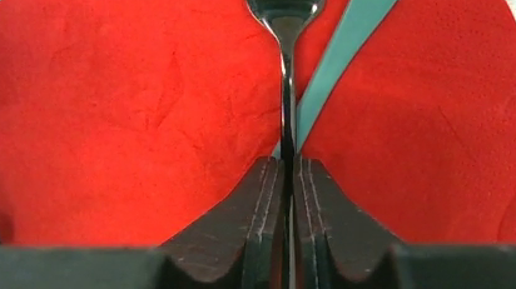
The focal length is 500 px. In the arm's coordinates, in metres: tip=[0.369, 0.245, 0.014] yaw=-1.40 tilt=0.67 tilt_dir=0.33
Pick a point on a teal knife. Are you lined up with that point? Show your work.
Teal knife: pixel (373, 1)
Going straight down, the gripper lands at: (282, 154)
Error right in the picture ~ 0.026 m
Error up in the picture ~ 0.047 m
Picture right, in the arm's axes = (cos(yaw), sin(yaw)) = (cos(-1.40), sin(-1.40)) = (0.170, -0.985)
Picture up, in the arm's axes = (-sin(yaw), cos(yaw)) = (0.985, 0.170)
Move = error right * picture right + error up * picture up = 0.026 * (0.170, -0.985) + 0.047 * (0.985, 0.170) = (0.051, -0.018) m
Goal = tip + move = (0.369, 0.245) + (0.051, -0.018) = (0.420, 0.227) m
Length of the move = sqrt(0.051**2 + (-0.018)**2) = 0.054 m
Lined up (within 0.02 m)? 0.054 >= 0.02, so no
